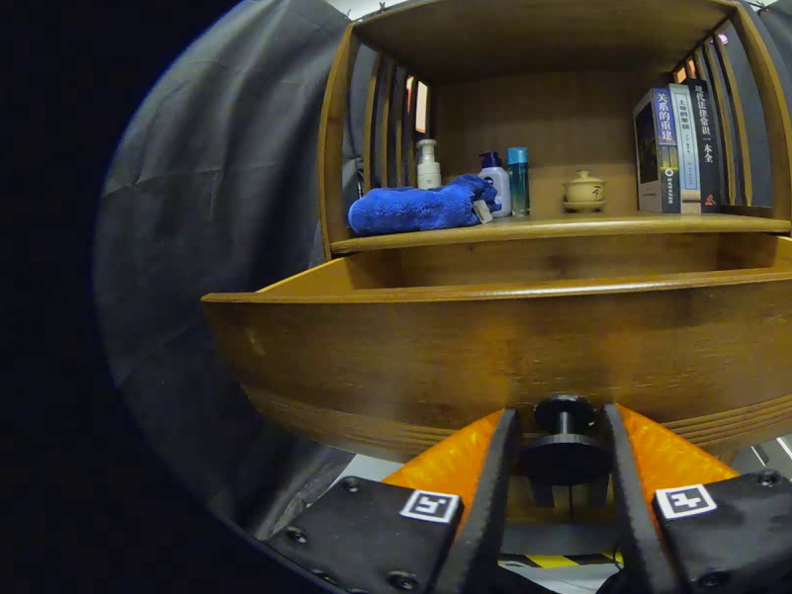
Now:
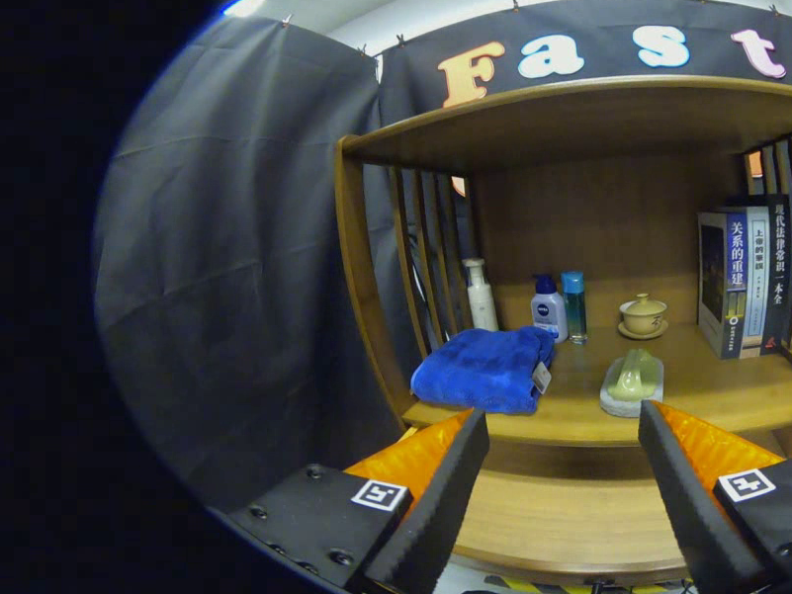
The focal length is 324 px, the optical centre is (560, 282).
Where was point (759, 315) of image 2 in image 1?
[693, 170]
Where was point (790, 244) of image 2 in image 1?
[712, 117]
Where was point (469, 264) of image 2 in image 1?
[422, 143]
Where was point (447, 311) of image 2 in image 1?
[396, 185]
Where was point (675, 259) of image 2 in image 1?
[615, 151]
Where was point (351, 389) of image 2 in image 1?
hidden
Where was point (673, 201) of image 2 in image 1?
[610, 103]
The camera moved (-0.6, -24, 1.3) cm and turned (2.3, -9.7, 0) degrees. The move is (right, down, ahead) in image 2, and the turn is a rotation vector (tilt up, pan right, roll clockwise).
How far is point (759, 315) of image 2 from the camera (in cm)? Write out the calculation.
Match in image 1: (693, 170)
Lens distortion: too large to triangulate
Depth: about 40.7 cm
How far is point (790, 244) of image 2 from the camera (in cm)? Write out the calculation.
Match in image 1: (712, 117)
Lens distortion: too large to triangulate
Depth: about 37.6 cm
